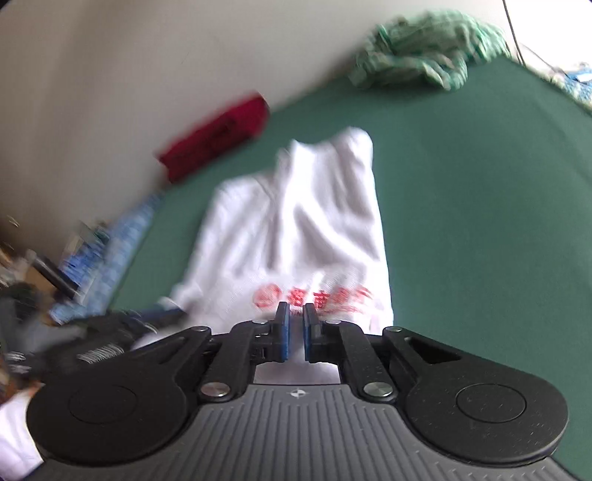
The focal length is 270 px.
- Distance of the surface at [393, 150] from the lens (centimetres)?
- about 27.0 centimetres
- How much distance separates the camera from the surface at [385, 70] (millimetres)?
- about 361 millimetres
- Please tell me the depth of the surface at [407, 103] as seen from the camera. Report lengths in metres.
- about 0.319 metres
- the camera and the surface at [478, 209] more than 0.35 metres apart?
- no
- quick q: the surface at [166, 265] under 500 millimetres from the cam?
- yes
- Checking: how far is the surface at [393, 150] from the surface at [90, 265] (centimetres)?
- about 89.7 centimetres
